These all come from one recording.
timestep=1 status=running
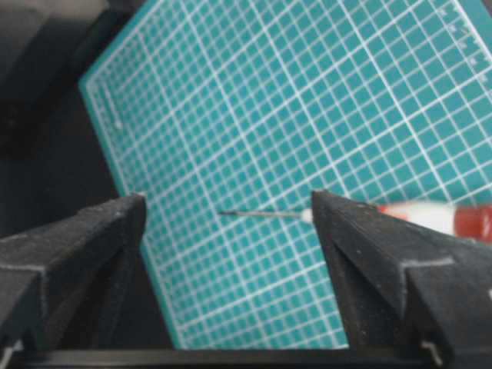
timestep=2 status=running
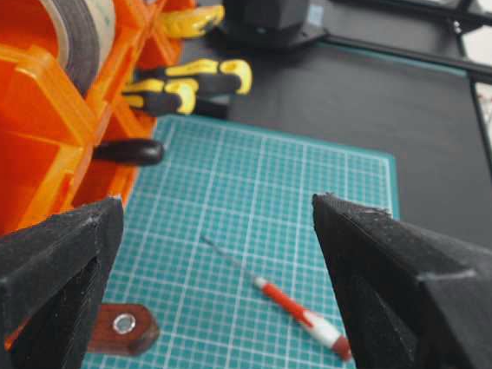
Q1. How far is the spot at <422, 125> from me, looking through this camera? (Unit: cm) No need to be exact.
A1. 74 centimetres

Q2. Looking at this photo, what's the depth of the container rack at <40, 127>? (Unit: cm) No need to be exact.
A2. 25 centimetres

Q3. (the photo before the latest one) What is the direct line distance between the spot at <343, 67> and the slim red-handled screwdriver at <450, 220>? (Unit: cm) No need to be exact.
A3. 11 centimetres

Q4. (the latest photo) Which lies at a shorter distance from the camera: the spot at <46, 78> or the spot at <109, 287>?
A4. the spot at <46, 78>

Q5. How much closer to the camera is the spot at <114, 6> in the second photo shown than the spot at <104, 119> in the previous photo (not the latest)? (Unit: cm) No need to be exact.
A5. 11 centimetres

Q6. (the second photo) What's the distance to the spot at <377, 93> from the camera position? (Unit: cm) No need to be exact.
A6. 78 centimetres

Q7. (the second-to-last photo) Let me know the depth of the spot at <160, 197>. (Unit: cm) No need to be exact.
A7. 39 centimetres

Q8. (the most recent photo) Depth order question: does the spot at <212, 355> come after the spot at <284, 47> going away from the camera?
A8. no

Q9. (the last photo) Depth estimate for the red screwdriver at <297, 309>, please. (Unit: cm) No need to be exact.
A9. 50 centimetres

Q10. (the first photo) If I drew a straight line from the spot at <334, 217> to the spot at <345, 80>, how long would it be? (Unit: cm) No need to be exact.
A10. 17 centimetres

